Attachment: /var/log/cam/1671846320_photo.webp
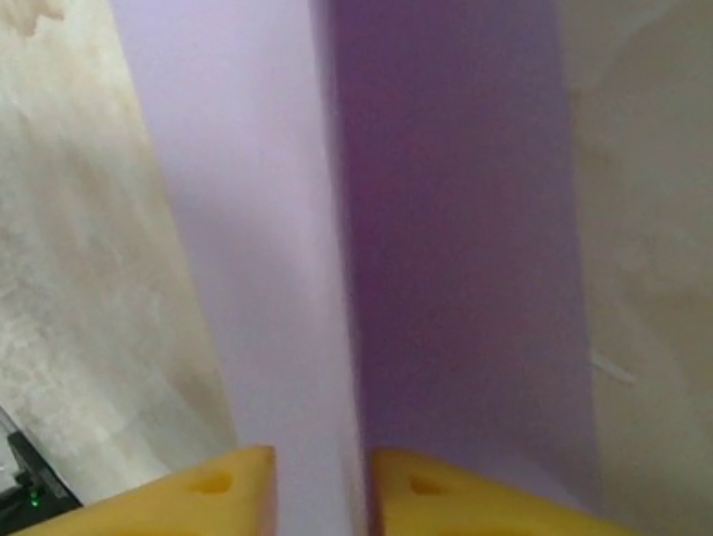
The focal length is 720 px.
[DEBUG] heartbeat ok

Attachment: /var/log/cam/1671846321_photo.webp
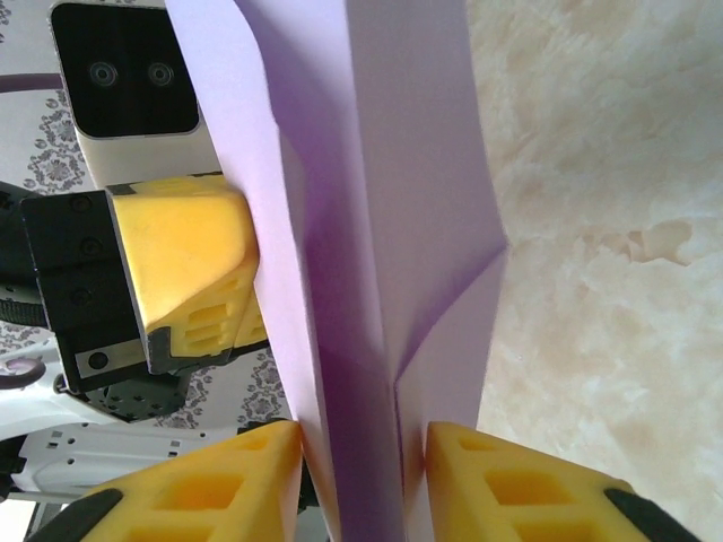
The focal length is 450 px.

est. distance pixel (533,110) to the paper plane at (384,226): 41.2 cm
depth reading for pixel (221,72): 8.3 cm
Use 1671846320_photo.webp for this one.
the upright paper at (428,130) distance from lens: 8.9 cm
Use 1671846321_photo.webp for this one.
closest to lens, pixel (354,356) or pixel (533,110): Pixel (354,356)
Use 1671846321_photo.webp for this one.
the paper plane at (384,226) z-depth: 6.6 cm
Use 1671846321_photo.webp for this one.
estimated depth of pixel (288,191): 6.9 cm
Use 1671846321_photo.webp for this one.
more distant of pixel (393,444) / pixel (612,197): Pixel (612,197)
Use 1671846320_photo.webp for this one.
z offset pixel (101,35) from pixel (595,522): 7.7 cm
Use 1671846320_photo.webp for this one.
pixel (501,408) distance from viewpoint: 10.2 cm
